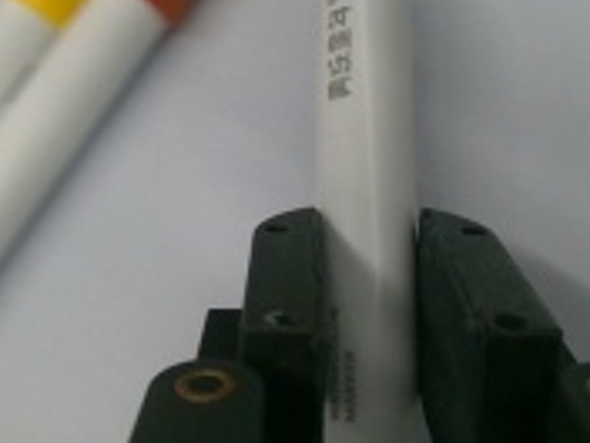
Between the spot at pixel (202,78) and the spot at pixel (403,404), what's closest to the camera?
the spot at pixel (403,404)
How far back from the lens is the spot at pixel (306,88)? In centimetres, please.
13.8 cm
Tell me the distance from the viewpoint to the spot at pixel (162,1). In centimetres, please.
13.7 cm
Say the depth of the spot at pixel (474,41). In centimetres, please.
13.5 cm
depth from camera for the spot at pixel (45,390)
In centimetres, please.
13.1 cm
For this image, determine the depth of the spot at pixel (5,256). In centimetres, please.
13.9 cm
